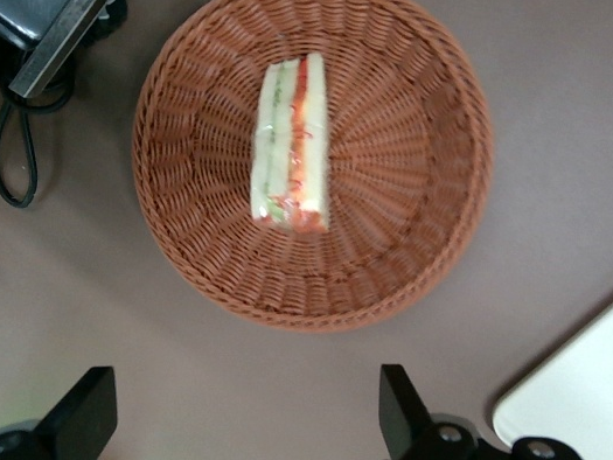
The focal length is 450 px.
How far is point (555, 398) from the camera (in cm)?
45.9
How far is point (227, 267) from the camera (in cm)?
42.4
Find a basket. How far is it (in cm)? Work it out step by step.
Location: (420, 112)
Edges: (134, 125), (489, 175)
Span in pixels = √((489 − 134)² + (175 − 125)²) = 359 px
Real span ≈ 29.1 cm
Distance from the camera = focal length × real span ÷ span in pixels = 450 × 29.1 ÷ 359 = 36.5 cm
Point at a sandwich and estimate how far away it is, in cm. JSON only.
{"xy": [293, 143], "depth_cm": 32.7}
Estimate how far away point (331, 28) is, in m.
0.378
